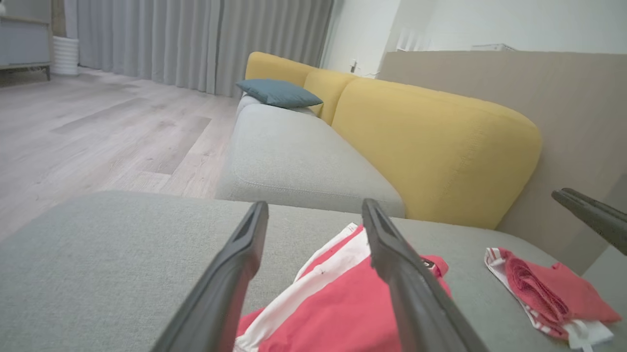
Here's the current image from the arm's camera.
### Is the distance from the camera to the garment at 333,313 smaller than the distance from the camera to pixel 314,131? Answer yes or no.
Yes.

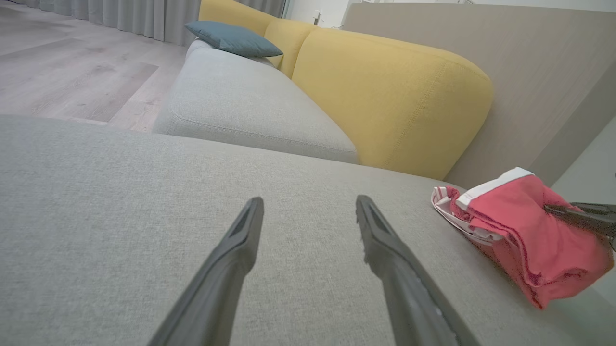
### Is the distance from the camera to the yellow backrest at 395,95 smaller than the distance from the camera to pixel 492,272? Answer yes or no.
No.

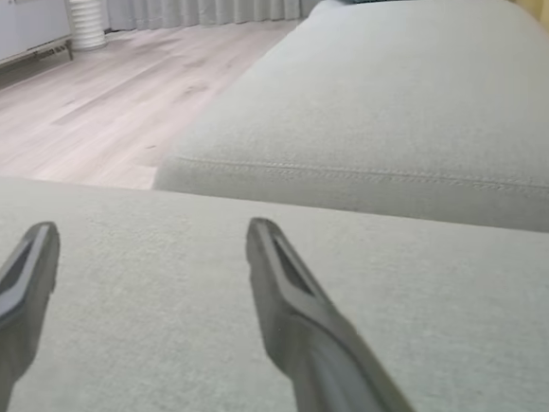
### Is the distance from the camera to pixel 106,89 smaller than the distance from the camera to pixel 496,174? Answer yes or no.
No.

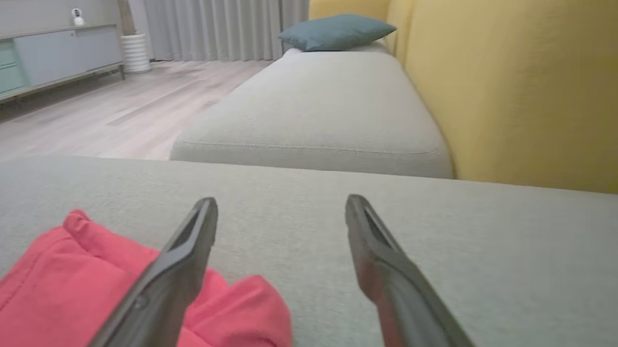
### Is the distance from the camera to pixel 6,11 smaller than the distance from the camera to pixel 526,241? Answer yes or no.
No.

